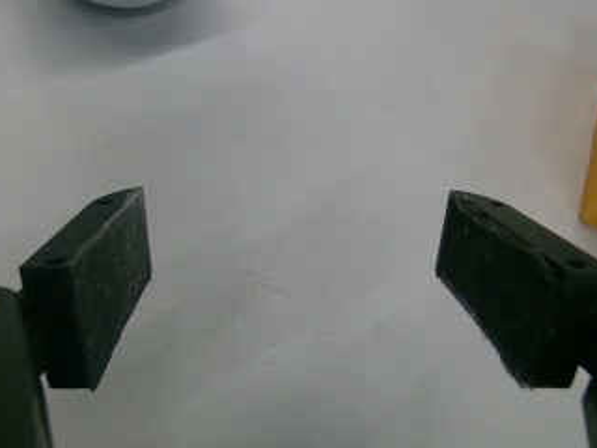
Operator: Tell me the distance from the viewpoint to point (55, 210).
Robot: About 14.3cm
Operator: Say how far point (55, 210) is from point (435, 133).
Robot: About 16.7cm
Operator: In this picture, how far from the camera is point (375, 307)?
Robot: About 15.2cm
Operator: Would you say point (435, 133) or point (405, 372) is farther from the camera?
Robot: Point (435, 133)
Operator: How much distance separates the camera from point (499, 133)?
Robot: About 20.3cm
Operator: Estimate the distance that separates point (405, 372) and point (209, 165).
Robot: About 10.7cm
